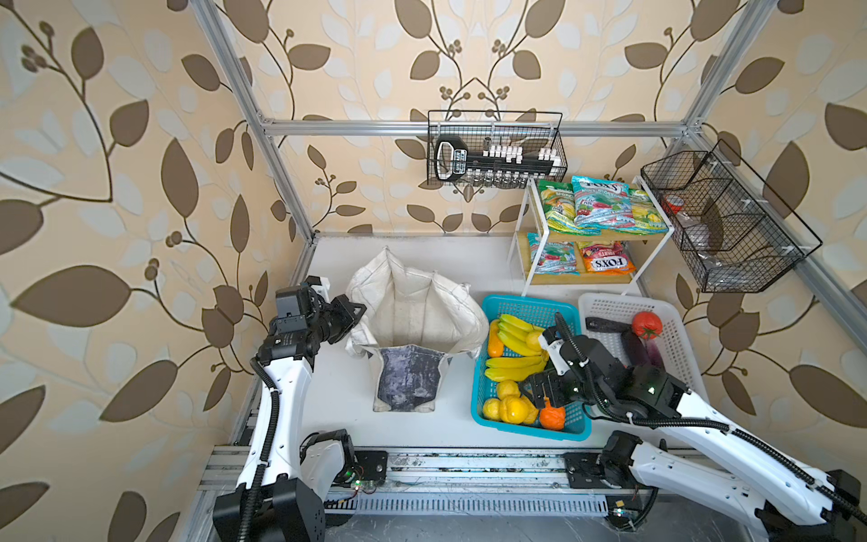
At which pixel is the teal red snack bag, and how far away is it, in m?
(599, 204), 0.758 m
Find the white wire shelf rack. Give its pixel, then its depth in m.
(533, 206), 0.797 m
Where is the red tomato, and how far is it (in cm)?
(647, 325), 89.3 cm
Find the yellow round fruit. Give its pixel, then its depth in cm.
(491, 409), 79.5 cm
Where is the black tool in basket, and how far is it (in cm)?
(452, 159), 85.1 cm
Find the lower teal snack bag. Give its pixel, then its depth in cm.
(557, 258), 90.6 cm
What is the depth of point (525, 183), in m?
0.886
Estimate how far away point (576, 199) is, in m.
0.793
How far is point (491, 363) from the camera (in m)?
0.870
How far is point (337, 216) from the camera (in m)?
1.209
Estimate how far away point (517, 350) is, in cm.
90.8
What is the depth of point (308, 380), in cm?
53.0
